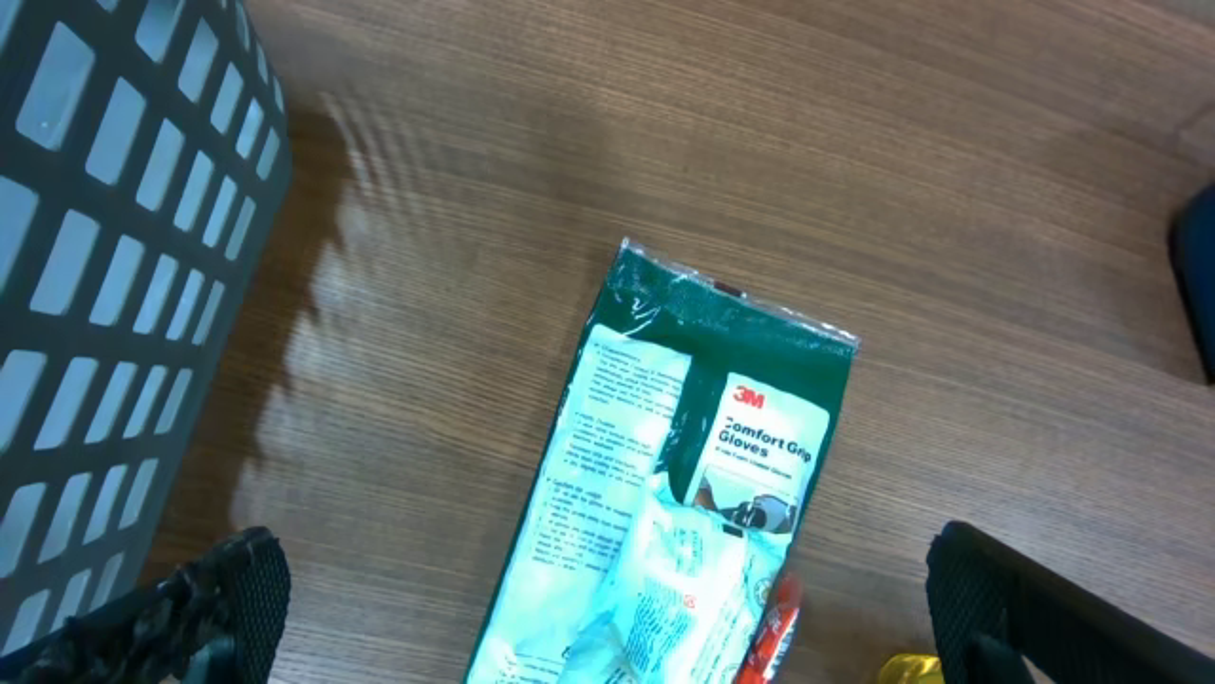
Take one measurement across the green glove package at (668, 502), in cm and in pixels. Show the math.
True size ≈ 12.4 cm
Opposite edges: (543, 460), (788, 543)
Size in the image = sqrt((788 - 543)^2 + (543 - 460)^2) = 259 px
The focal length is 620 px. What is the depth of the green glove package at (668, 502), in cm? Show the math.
Depth = focal length * true size / size in the image = 620 * 12.4 / 259 = 29.7 cm
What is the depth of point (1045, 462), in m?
0.34
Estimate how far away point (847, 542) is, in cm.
31.9
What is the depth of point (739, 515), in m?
0.30
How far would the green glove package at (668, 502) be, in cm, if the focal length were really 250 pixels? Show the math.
Depth = focal length * true size / size in the image = 250 * 12.4 / 259 = 12.0 cm
